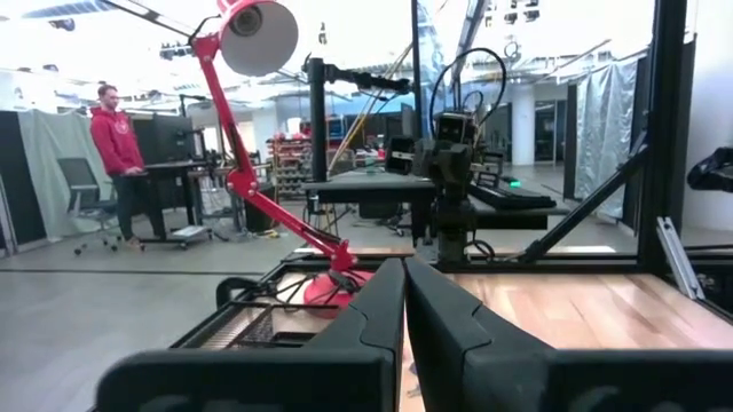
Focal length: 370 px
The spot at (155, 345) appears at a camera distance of 184.5 centimetres.
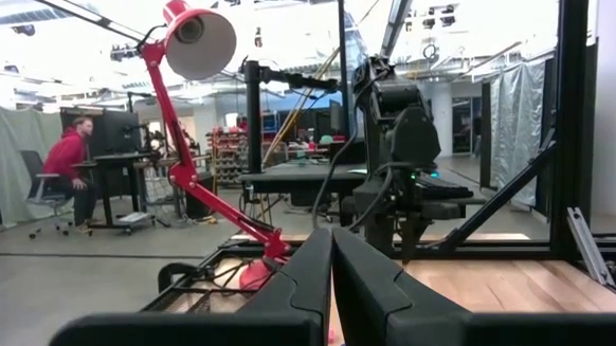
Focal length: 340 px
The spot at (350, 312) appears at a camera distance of 8.0 centimetres.
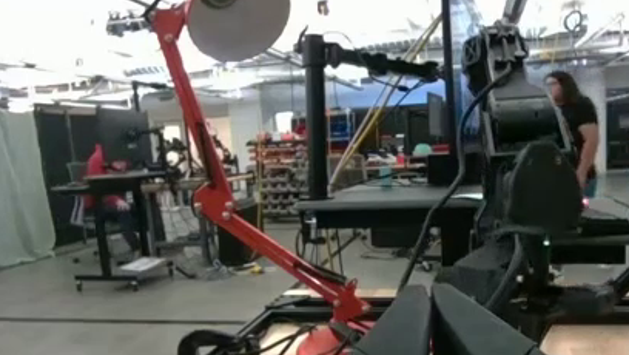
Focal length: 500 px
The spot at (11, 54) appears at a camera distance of 467.5 centimetres.
